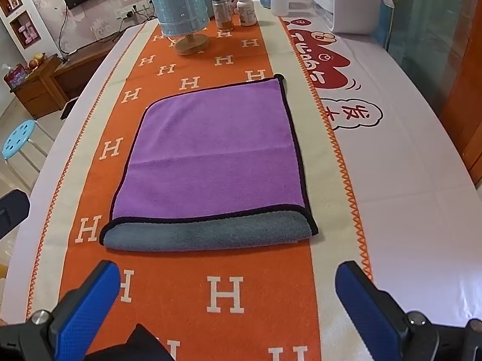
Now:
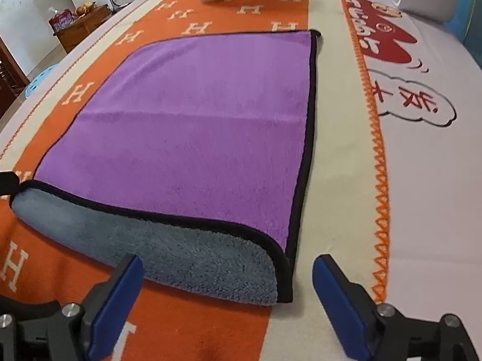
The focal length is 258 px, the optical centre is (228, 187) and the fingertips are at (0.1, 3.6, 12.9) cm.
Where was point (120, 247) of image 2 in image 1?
[220, 236]
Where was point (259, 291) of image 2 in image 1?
[303, 232]
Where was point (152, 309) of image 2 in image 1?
[250, 263]
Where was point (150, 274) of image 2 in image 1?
[246, 243]
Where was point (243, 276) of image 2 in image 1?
[293, 227]
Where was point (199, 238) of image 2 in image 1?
[264, 217]
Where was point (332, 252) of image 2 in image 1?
[329, 208]
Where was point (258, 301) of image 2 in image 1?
[304, 236]
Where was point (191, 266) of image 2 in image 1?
[266, 231]
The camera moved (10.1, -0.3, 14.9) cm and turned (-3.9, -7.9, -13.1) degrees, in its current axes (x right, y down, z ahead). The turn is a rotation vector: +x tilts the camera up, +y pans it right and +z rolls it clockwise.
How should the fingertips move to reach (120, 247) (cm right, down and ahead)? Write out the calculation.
Same point in image 1: (220, 236)
Lens distortion: too large to triangulate
Depth ≈ 17.1 cm
Right of the camera ≈ -7.8 cm
Down from the camera ≈ 4.3 cm
Offset = (right, down, depth) - fingertips = (-7.8, 4.3, 17.1) - (0.1, 3.6, 12.9) = (-7.9, 0.7, 4.2) cm
Between the fingers? no
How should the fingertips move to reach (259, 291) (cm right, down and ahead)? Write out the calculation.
Same point in image 1: (303, 232)
Lens distortion: small
Without the rotation = (303, 232) rotated by (3.9, 7.9, 13.1) degrees = (331, 236)
Shift in x = 331 - 259 = 72 px
Pixels from centre = 331 - 228 = 103 px
Depth = (focal length · move right - pixels from centre · move ahead) / shift = (258 · 10.1 - 103 · 14.9) / 72 = (2605.8 - 1534.7) / 72 = 1071.1 / 72 = 14.9 cm
Right of the camera ≈ 1.9 cm
Down from the camera ≈ 6.5 cm
Offset = (right, down, depth) - fingertips = (1.9, 6.5, 14.9) - (0.1, 3.6, 12.9) = (1.8, 2.9, 2.0) cm
Between the fingers? no
